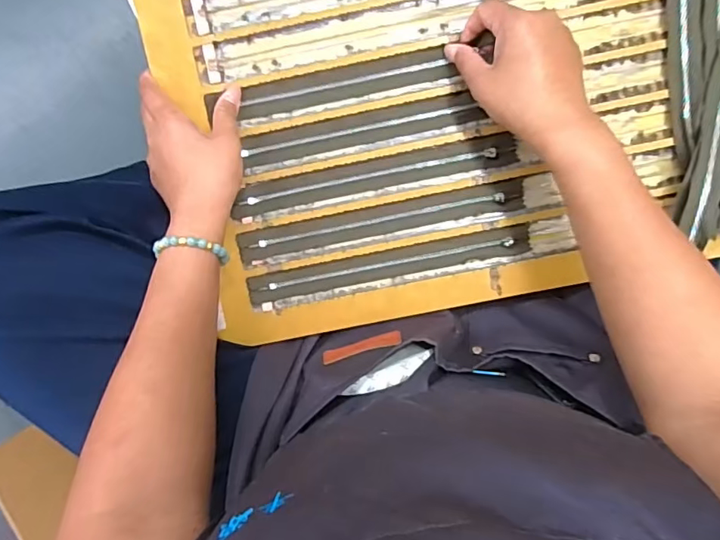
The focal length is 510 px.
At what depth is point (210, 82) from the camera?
0.45 meters

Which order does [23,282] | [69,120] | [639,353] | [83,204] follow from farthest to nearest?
[69,120], [83,204], [23,282], [639,353]

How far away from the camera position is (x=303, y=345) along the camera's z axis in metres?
0.47

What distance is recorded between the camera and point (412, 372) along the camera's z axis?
0.40 meters

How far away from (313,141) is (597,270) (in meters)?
0.26

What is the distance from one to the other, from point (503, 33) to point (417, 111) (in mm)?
96

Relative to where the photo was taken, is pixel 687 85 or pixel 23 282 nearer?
pixel 23 282

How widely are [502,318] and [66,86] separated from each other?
100.7cm

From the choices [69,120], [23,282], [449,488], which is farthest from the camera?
[69,120]

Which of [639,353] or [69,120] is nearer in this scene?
[639,353]

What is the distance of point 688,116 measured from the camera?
43.6 centimetres

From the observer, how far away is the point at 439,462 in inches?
9.76

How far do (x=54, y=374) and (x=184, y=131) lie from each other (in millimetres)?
217

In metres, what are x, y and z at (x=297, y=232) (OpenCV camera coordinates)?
(-0.056, -0.034, 0.465)

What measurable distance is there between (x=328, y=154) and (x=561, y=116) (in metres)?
0.19

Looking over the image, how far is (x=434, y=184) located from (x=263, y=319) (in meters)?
0.20

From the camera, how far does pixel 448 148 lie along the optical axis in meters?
0.45

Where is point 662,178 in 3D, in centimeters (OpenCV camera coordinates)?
(26.6, -8.0, 45.2)

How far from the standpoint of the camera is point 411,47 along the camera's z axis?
1.458ft

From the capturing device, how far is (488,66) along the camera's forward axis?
39.8 centimetres

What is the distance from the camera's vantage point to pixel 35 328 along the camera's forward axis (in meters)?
0.40

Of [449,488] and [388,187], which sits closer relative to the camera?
[449,488]

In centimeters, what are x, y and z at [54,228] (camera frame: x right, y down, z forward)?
(-23.7, -3.3, 40.0)
